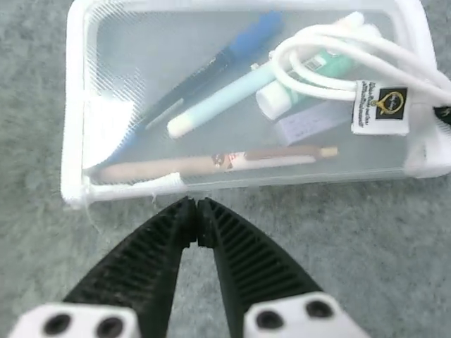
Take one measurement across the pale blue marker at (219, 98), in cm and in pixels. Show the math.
Physical size ≈ 1.3 cm
Endpoints: (215, 91), (226, 109)
Size in pixels = √((226 − 215)² + (109 − 91)²) = 21 px
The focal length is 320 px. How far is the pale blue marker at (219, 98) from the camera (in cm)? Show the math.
Distance = focal length × physical size ÷ size in pixels = 320 × 1.3 ÷ 21 = 19.8 cm
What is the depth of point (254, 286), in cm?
8.8
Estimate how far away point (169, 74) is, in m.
0.200
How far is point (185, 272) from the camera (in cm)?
18.4
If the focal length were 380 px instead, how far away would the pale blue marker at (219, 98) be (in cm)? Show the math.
Distance = focal length × physical size ÷ size in pixels = 380 × 1.3 ÷ 21 = 23.5 cm
